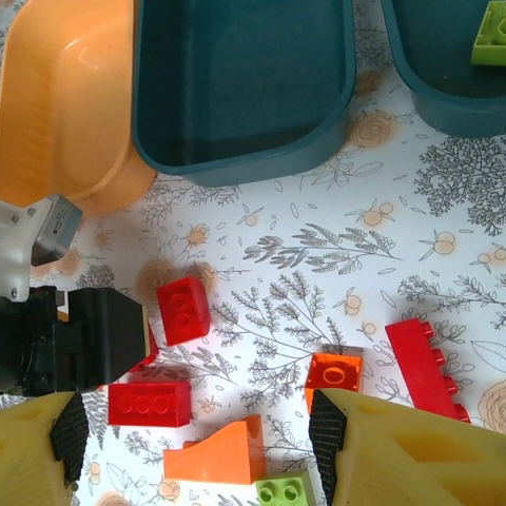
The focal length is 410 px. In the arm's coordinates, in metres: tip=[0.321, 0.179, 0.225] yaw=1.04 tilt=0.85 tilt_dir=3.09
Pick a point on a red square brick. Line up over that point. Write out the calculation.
Red square brick: at (182, 308)
Going straight down, the gripper lands at: (343, 383)
Error right in the image ≈ -0.108 m
Error up in the image ≈ 0.057 m
Image right, in the arm's axes = (cos(yaw), sin(yaw)) = (cos(1.04), sin(1.04)) = (0.506, 0.862)
Image up, in the arm's axes = (-sin(yaw), cos(yaw)) = (-0.862, 0.506)
Move = error right · image right + error up · image up = -0.108 · (0.506, 0.862) + 0.057 · (-0.862, 0.506) = (-0.104, -0.064) m
Target = tip + move = (0.321, 0.179) + (-0.104, -0.064) = (0.217, 0.115) m
Distance to move = √((-0.104)² + (-0.064)²) = 0.122 m
Lined up before moving (within 0.02 m)? 0.122 ≥ 0.02, so no
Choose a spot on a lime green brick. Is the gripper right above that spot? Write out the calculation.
Lime green brick: at (502, 32)
Going straight down, the gripper lands at: (343, 383)
Error right in the image ≈ 0.123 m
Error up in the image ≈ 0.207 m
Image right, in the arm's axes = (cos(yaw), sin(yaw)) = (cos(1.04), sin(1.04)) = (0.506, 0.862)
Image up, in the arm's axes = (-sin(yaw), cos(yaw)) = (-0.862, 0.506)
Move = error right · image right + error up · image up = 0.123 · (0.506, 0.862) + 0.207 · (-0.862, 0.506) = (-0.116, 0.211) m
Target = tip + move = (0.321, 0.179) + (-0.116, 0.211) = (0.205, 0.390) m
Distance to move = √((-0.116)² + 0.211²) = 0.241 m
Lined up (within 0.02 m)? 0.241 ≥ 0.02, so no
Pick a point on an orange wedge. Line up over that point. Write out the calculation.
Orange wedge: at (217, 459)
Going straight down, the gripper lands at: (343, 383)
Error right in the image ≈ -0.079 m
Error up in the image ≈ -0.045 m
Image right, in the arm's axes = (cos(yaw), sin(yaw)) = (cos(1.04), sin(1.04)) = (0.506, 0.862)
Image up, in the arm's axes = (-sin(yaw), cos(yaw)) = (-0.862, 0.506)
Move = error right · image right + error up · image up = -0.079 · (0.506, 0.862) + (-0.045) · (-0.862, 0.506) = (-0.001, -0.091) m
Target = tip + move = (0.321, 0.179) + (-0.001, -0.091) = (0.320, 0.088) m
Distance to move = √((-0.001)² + (-0.091)²) = 0.091 m
Lined up before moving (within 0.02 m)? 0.091 ≥ 0.02, so no
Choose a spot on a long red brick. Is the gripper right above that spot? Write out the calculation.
Long red brick: at (428, 369)
Going straight down, the gripper lands at: (343, 383)
Error right in the image ≈ 0.051 m
Error up in the image ≈ 0.008 m
Image right, in the arm's axes = (cos(yaw), sin(yaw)) = (cos(1.04), sin(1.04)) = (0.506, 0.862)
Image up, in the arm's axes = (-sin(yaw), cos(yaw)) = (-0.862, 0.506)
Move = error right · image right + error up · image up = 0.051 · (0.506, 0.862) + 0.008 · (-0.862, 0.506) = (0.019, 0.048) m
Target = tip + move = (0.321, 0.179) + (0.019, 0.048) = (0.340, 0.227) m
Distance to move = √(0.019² + 0.048²) = 0.052 m
Lined up (within 0.02 m)? 0.052 ≥ 0.02, so no
